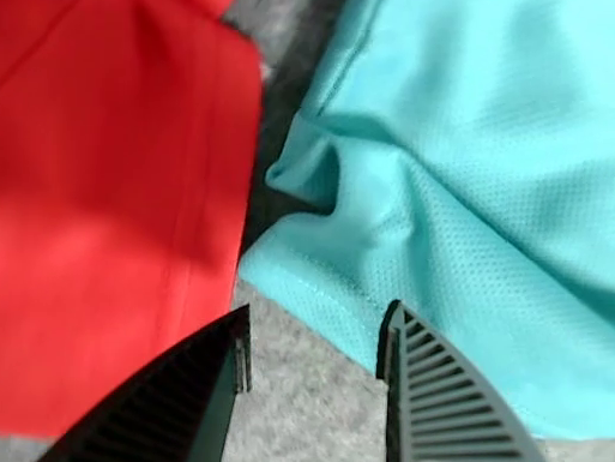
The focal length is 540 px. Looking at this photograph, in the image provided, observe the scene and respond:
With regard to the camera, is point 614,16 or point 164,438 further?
point 614,16

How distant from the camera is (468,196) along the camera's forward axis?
0.14 metres

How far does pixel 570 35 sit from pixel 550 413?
95 mm

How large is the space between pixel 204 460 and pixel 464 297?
3.04 inches

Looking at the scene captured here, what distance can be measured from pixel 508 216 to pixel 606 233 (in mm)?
24

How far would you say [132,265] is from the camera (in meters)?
0.14

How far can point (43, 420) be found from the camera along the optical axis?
0.14 m

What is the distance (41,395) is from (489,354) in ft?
0.39

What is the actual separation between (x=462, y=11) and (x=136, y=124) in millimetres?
82

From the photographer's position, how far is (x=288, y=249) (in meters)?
0.14

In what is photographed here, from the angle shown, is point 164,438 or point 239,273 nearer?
point 164,438

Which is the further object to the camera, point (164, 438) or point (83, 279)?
point (83, 279)

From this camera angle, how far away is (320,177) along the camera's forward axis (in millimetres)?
140

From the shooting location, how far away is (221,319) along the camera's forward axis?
0.12 m

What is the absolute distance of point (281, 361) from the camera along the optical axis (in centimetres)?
14.7

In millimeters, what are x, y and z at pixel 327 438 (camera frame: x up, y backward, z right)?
(-58, -152, 6)

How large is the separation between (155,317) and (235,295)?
22 mm

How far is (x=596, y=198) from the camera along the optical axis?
142mm

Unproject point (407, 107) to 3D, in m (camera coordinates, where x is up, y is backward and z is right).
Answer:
(0.030, -0.137, 0.024)

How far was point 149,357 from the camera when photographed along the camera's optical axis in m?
0.14

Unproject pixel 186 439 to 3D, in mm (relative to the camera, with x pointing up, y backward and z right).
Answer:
(-35, -89, -20)
